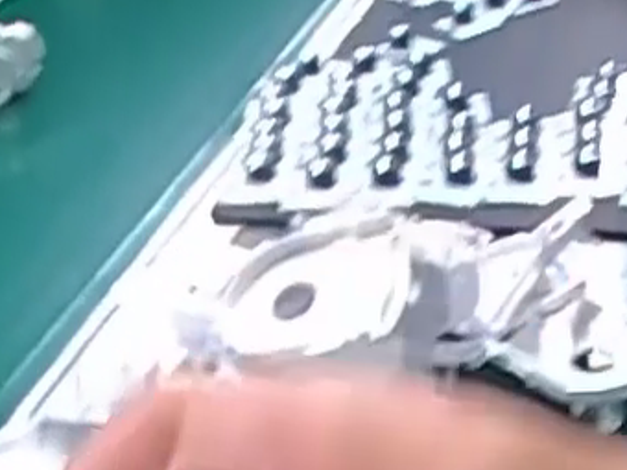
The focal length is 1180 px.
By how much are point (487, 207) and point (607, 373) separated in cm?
18.7

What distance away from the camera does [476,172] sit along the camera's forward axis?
751 millimetres

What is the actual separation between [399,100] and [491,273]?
0.752 feet

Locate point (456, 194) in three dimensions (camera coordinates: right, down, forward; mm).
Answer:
(90, -25, 740)

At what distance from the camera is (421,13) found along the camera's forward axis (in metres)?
0.998

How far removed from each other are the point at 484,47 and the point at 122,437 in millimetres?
812

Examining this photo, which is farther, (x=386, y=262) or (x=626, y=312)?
(x=626, y=312)

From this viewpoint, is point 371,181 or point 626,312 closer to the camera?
point 626,312

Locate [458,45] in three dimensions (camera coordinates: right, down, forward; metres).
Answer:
(0.118, -0.154, 0.967)

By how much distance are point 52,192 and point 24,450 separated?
0.621 m

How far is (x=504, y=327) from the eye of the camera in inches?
22.93

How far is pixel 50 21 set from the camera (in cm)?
208.8

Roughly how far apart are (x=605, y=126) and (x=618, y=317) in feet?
0.729

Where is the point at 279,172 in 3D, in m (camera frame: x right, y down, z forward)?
(-0.022, -0.041, 0.803)

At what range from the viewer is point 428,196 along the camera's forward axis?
751 millimetres

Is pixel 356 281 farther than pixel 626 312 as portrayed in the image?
No

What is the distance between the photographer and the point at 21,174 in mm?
1083

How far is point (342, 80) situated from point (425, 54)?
8.2cm

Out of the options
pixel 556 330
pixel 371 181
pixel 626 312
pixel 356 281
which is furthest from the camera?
pixel 371 181

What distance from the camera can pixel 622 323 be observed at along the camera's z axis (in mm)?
574

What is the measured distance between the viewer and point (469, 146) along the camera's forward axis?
780 millimetres

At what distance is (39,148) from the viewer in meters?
1.052

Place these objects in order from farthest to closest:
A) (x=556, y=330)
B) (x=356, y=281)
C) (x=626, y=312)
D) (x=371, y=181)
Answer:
(x=371, y=181) → (x=556, y=330) → (x=626, y=312) → (x=356, y=281)
